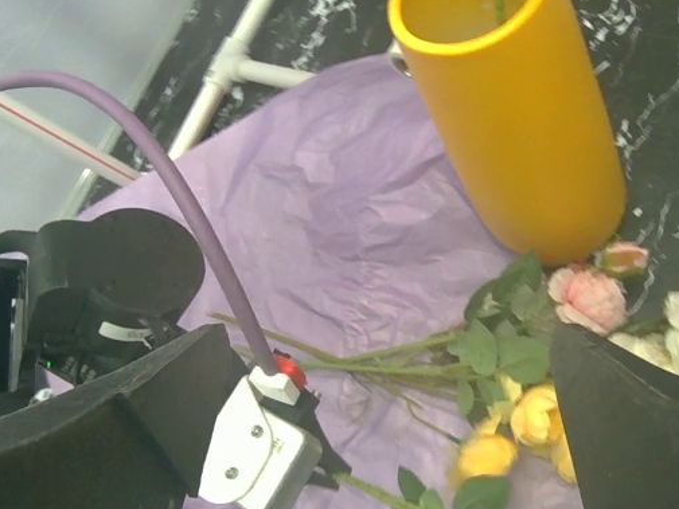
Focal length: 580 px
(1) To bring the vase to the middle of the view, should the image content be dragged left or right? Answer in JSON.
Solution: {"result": "left"}
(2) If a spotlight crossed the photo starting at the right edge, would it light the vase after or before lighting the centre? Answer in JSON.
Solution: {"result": "before"}
